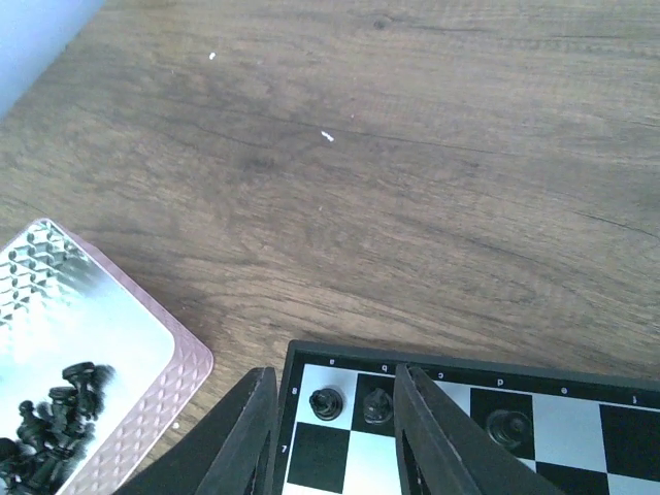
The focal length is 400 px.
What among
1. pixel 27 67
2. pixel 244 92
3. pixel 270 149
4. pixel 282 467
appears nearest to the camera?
pixel 282 467

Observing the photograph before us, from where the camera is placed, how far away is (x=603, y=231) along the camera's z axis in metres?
0.261

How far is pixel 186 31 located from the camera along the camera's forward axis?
1.496 ft

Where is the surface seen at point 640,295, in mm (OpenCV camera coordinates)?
(189, 29, 240)

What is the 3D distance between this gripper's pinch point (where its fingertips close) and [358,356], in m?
0.150

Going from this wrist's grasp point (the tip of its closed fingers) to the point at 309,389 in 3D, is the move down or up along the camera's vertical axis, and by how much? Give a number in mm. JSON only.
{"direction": "down", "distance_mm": 50}

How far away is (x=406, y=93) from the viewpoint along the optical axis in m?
0.348

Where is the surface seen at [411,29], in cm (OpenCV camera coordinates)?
(8.1, -20.9, 38.3)

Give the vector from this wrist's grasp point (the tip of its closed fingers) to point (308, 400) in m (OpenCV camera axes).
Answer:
(-0.013, 0.056, 0.140)

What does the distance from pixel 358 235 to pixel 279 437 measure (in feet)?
0.472

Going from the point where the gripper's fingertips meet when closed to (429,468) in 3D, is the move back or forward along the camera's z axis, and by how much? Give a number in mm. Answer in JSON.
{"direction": "back", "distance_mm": 24}

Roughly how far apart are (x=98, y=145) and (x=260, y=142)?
6.84 inches

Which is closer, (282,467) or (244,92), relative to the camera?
(282,467)

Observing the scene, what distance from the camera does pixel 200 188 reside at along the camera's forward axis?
1.136ft

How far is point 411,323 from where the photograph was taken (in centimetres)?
26.0

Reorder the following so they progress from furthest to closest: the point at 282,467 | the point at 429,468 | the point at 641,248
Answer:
the point at 641,248 → the point at 282,467 → the point at 429,468

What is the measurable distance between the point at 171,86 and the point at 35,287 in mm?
233

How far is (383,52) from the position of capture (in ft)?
1.238

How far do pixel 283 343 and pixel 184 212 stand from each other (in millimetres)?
147

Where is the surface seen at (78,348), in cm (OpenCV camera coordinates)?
(-18.6, 7.5, 29.7)

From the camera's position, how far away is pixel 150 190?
0.357m

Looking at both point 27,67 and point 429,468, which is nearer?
point 429,468

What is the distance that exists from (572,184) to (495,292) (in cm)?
10.0

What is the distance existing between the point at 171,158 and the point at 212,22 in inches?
7.61

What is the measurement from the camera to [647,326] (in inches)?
9.14

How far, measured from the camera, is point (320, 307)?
0.909 feet

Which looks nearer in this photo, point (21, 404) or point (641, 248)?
point (641, 248)
